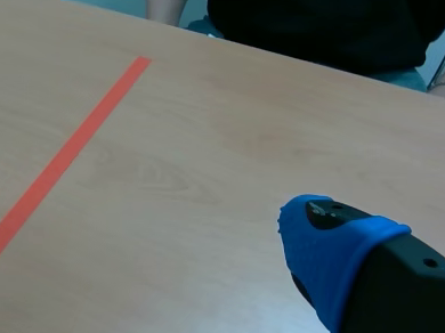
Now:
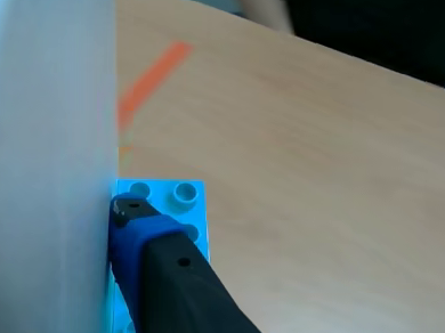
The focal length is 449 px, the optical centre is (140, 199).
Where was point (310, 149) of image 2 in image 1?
[245, 135]
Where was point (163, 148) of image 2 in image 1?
[129, 144]
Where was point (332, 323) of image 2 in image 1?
[258, 259]
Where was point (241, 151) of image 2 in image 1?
[190, 141]
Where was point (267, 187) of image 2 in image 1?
[210, 167]
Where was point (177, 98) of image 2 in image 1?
[138, 104]
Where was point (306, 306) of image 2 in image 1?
[239, 249]
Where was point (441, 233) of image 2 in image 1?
[344, 190]
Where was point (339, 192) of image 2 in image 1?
[266, 166]
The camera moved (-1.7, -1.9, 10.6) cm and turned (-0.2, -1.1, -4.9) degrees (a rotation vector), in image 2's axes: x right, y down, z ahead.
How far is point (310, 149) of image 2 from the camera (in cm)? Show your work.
Same point in image 1: (245, 135)
Lens distortion: small
Corrected for the turn = (245, 135) rotated by (0.2, 1.1, 4.9) degrees = (259, 143)
Disparity in x = 259 − 310 = -51 px
Pixels from centre = 259 − 140 = 119 px
Depth = (focal length × move right − pixels from centre × move ahead) ÷ disparity = (449 × (-1.7) − 119 × 10.6) ÷ (-51) = (-763.3 − 1261.4) ÷ (-51) = -2024.7 ÷ (-51) = 39.7 cm
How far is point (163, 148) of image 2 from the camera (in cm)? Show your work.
Same point in image 1: (129, 144)
Lens distortion: small
Corrected for the turn = (129, 144) rotated by (0.2, 1.1, 4.9) degrees = (142, 142)
Disparity in x = 142 − 163 = -21 px
Pixels from centre = 142 − 140 = 2 px
Depth = (focal length × move right − pixels from centre × move ahead) ÷ disparity = (449 × (-1.7) − 2 × 10.6) ÷ (-21) = (-763.3 − 21.2) ÷ (-21) = -784.5 ÷ (-21) = 37.4 cm
